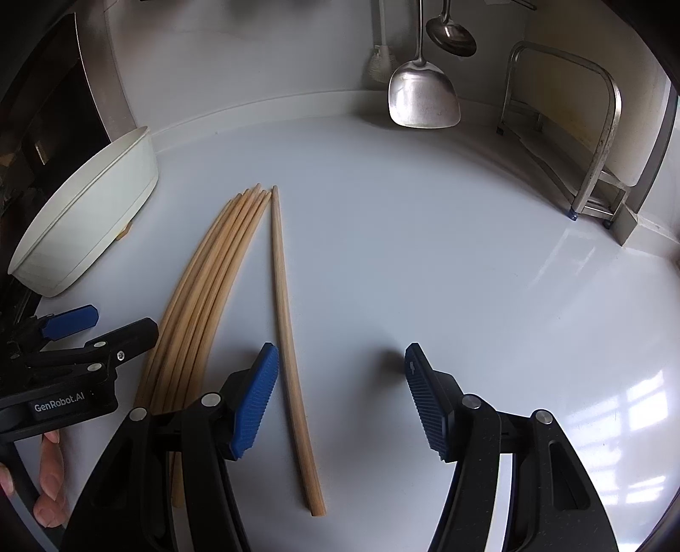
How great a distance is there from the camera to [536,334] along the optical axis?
0.405 ft

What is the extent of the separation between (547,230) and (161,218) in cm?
37.5

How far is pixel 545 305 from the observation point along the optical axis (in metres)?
0.13

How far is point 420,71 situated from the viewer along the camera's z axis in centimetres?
22.8

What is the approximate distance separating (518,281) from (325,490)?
167 mm

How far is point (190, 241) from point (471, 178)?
267 millimetres

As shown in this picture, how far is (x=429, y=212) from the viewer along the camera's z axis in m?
0.19

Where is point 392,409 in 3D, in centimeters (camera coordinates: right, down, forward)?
(2.4, 5.6, 11.2)

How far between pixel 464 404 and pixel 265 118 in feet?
1.49

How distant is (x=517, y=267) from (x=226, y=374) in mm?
197

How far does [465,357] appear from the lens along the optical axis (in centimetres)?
12.3

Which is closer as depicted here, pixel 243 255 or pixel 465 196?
pixel 243 255

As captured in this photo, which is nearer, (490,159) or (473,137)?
(490,159)

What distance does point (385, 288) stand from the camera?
151 mm

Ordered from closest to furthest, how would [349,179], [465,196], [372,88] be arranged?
[465,196] → [349,179] → [372,88]

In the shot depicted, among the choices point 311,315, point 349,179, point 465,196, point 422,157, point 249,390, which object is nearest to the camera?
point 249,390

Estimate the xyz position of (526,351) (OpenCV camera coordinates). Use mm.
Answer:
(106, 35, 119)

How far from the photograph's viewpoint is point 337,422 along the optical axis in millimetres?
110

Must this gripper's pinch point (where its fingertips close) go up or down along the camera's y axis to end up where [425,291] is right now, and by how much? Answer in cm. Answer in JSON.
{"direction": "up", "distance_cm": 3.5}

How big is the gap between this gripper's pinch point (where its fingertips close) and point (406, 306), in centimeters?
4.7

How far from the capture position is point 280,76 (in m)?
0.30

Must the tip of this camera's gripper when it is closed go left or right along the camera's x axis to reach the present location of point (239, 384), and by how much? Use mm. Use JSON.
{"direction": "left", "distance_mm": 39}

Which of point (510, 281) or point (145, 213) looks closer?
point (510, 281)

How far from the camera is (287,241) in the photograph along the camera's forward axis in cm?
18.0

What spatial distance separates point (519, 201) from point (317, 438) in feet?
0.83

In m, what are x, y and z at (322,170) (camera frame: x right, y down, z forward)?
(-0.018, -0.114, 0.234)

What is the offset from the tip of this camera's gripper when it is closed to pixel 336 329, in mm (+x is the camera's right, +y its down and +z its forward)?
(-4, -15, 9)
